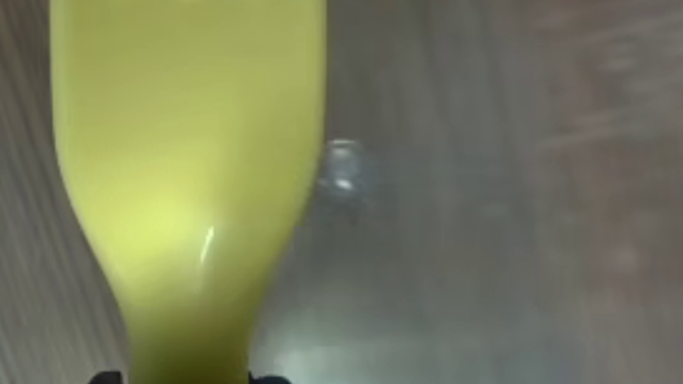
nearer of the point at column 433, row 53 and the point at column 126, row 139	The point at column 126, row 139.
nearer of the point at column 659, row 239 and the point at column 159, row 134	The point at column 159, row 134.
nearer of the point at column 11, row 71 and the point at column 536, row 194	The point at column 11, row 71.
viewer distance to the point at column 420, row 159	17.5 cm.
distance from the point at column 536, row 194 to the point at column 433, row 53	3.8 cm.
